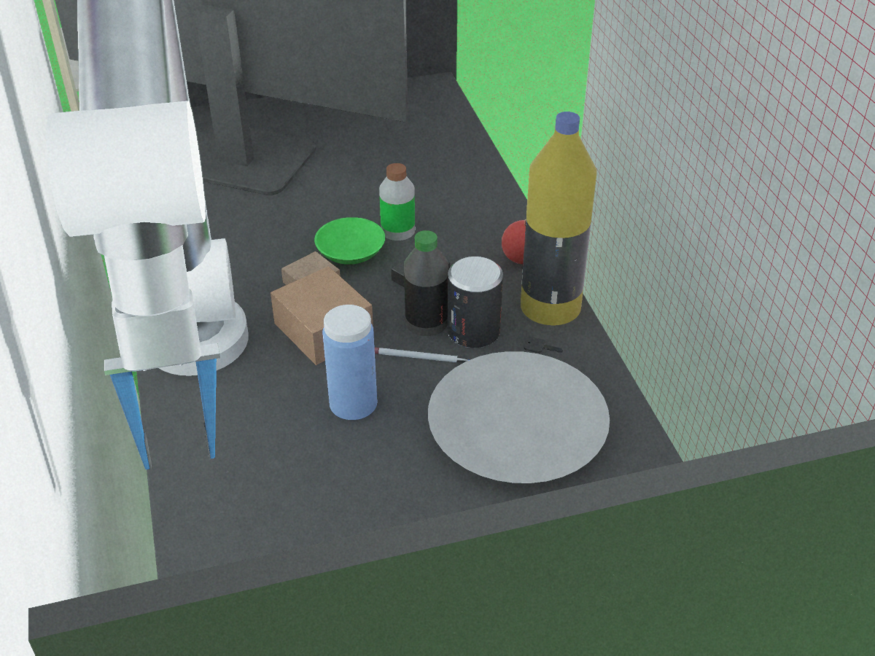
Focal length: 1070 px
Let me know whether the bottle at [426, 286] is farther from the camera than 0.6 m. Yes.
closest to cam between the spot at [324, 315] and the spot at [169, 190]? spot at [169, 190]
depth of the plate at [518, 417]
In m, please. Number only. 1.39
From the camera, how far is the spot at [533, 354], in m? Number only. 1.45
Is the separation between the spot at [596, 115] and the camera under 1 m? No.
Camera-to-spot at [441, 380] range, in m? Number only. 1.41
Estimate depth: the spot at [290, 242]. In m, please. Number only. 1.67
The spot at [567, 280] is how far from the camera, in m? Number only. 1.47
